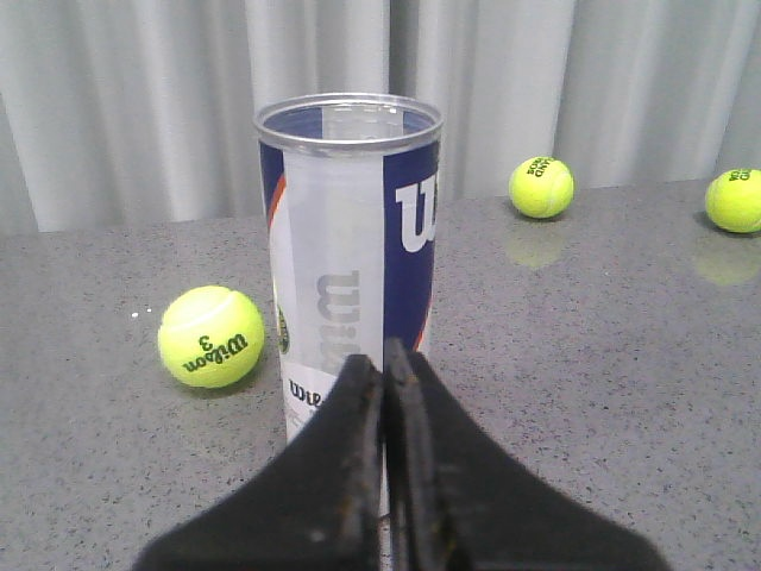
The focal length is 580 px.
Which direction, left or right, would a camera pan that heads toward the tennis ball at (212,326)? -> left
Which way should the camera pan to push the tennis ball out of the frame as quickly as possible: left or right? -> right
